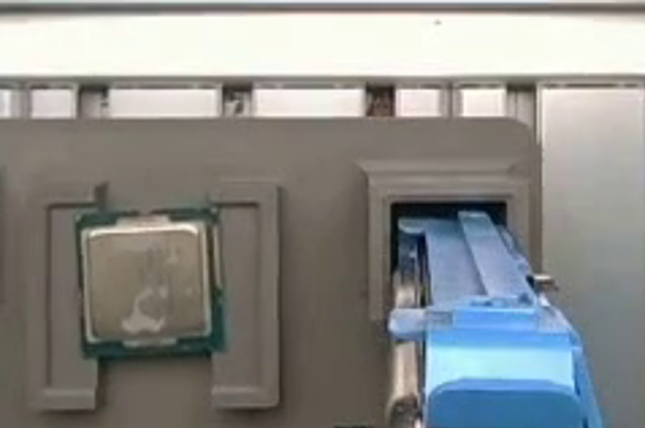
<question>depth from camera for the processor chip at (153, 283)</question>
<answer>27.7cm</answer>
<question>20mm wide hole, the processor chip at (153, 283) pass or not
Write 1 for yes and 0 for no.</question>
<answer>0</answer>
